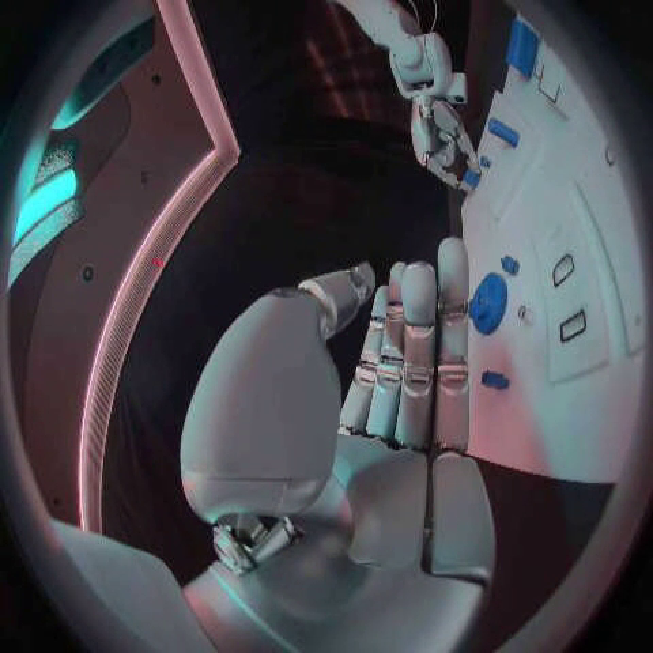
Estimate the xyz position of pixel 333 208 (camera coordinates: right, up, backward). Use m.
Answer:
(0.021, 0.509, -0.921)

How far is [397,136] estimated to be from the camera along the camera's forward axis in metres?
0.947

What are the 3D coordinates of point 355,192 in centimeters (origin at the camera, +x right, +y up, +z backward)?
(14.4, 61.0, -94.0)

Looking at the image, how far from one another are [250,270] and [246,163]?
87.5 centimetres

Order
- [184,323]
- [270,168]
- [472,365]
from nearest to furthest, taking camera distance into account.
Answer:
[472,365], [184,323], [270,168]

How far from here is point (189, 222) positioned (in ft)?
3.224

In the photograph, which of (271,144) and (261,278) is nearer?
(261,278)

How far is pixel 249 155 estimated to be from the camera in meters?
1.174

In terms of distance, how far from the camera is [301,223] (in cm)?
91.2

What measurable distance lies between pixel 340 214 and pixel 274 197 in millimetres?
426

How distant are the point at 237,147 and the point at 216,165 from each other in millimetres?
270

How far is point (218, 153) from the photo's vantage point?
111.6cm

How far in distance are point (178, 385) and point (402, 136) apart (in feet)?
5.702

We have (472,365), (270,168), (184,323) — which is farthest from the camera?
(270,168)

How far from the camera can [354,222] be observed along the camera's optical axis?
34.90 inches

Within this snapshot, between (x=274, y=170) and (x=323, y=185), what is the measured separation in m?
0.402

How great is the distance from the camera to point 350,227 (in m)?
0.879

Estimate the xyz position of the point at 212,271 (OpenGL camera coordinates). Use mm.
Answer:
(-625, 241, -861)

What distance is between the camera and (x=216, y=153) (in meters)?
1.109

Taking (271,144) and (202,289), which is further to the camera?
(271,144)

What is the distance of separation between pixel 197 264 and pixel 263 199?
0.497m

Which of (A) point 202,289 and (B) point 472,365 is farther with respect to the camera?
(A) point 202,289

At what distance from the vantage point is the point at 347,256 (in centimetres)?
83.2
